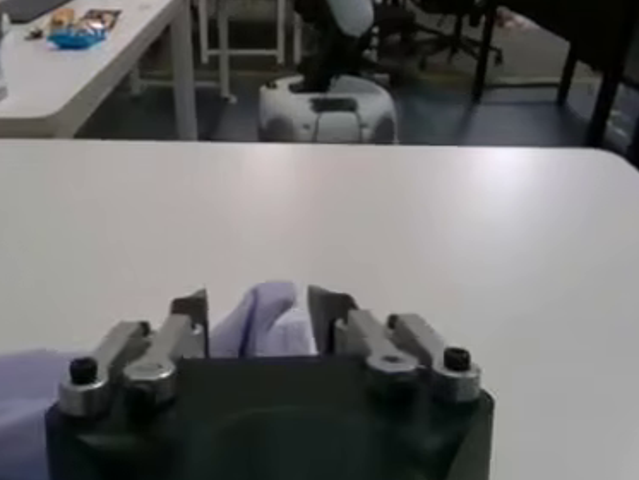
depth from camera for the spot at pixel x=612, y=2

189 cm.

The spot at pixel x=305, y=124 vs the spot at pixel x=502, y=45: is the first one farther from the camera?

No.

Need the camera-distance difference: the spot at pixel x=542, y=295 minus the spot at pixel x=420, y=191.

-11 cm.

